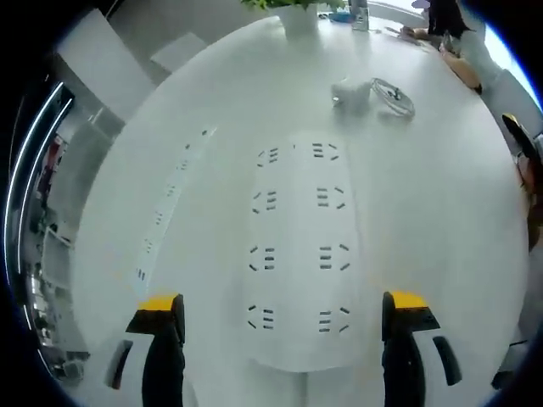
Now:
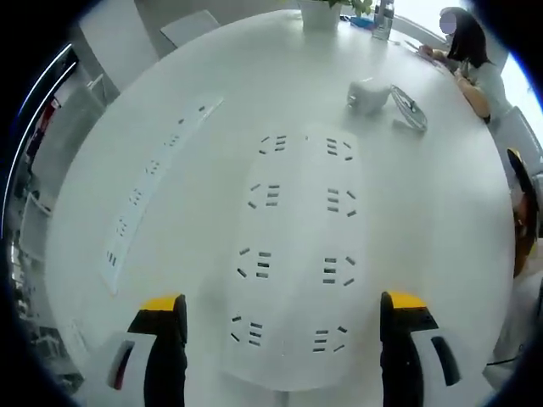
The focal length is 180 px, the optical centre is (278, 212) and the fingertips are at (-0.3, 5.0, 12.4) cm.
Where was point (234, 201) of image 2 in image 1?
[241, 210]
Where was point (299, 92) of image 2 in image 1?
[288, 102]
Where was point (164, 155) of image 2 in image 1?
[177, 178]
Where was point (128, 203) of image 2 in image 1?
[151, 224]
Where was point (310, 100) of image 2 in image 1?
[299, 108]
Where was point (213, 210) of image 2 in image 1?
[225, 220]
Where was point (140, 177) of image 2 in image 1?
[159, 200]
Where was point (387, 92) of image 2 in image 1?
[368, 87]
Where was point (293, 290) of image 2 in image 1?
[294, 276]
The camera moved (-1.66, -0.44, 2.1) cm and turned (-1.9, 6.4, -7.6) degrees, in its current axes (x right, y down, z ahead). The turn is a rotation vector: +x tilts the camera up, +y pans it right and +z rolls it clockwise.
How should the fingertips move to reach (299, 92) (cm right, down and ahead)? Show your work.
Match in image 1: (288, 102)
Lens distortion: noticeable, but triangulation still works here
Without the rotation = (288, 102) rotated by (1.9, -6.4, 7.6) degrees = (283, 95)
Disparity in x = 283 - 299 = -16 px
Pixels from centre = 283 - 278 = 5 px
Depth = (focal length * move right - pixels from centre * move ahead) / disparity = (180 * (-1.66) - 5 * 2.1) / (-16) = (-298.8 - 10.5) / (-16) = -309.3 / (-16) = 19.3 cm
Right of the camera: about 2.8 cm
Down from the camera: about -15.4 cm
From the fingertips = (right, down, depth) - fingertips = (2.8, -15.4, 19.3) - (-0.3, 5.0, 12.4) = (3.1, -20.4, 6.9) cm
Between the fingers? no
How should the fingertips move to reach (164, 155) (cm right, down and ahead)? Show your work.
Match in image 1: (177, 178)
Lens distortion: too large to triangulate
Depth: about 16.4 cm
Right of the camera: about -12.8 cm
Down from the camera: about -6.4 cm
From the fingertips = (right, down, depth) - fingertips = (-12.8, -6.4, 16.4) - (-0.3, 5.0, 12.4) = (-12.5, -11.4, 4.0) cm
Between the fingers? no
